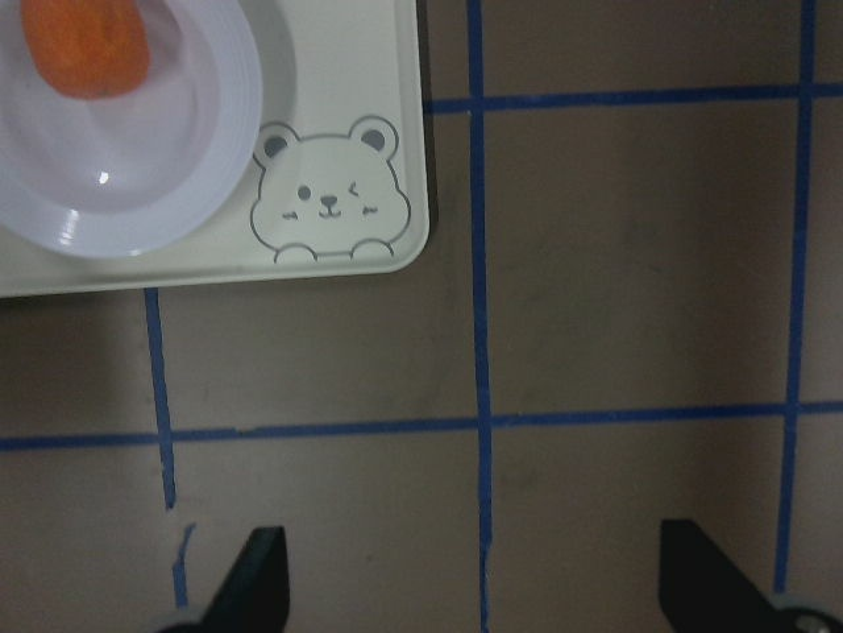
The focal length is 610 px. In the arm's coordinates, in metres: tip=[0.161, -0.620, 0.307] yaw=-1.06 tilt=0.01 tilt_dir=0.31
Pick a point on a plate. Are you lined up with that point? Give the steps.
Plate: at (115, 177)
Where the gripper would land: (441, 360)
Gap right in the image: about -0.232 m
Gap up in the image: about 0.138 m
Image right, in the arm's axes = (cos(yaw), sin(yaw)) = (cos(-1.06), sin(-1.06)) = (0.489, -0.872)
Image up, in the arm's axes = (-sin(yaw), cos(yaw)) = (0.872, 0.489)
Move = gap right * image right + gap up * image up = -0.232 * (0.489, -0.872) + 0.138 * (0.872, 0.489) = (0.007, 0.270) m
New position = tip + move = (0.161, -0.620) + (0.007, 0.270) = (0.168, -0.350) m
Length of the move = sqrt(0.007^2 + 0.270^2) = 0.270 m
Lined up (within 0.02 m)? 0.270 >= 0.02, so no
